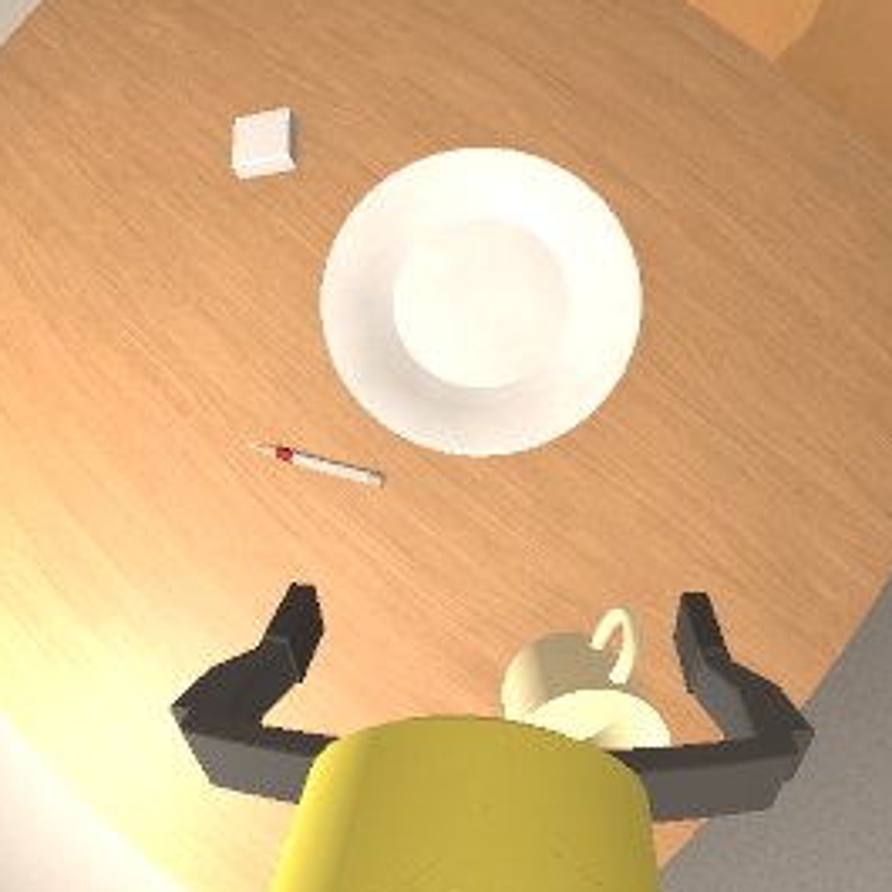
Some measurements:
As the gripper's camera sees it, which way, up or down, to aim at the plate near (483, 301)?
up
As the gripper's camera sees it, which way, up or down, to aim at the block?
up
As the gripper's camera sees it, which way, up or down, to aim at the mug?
down
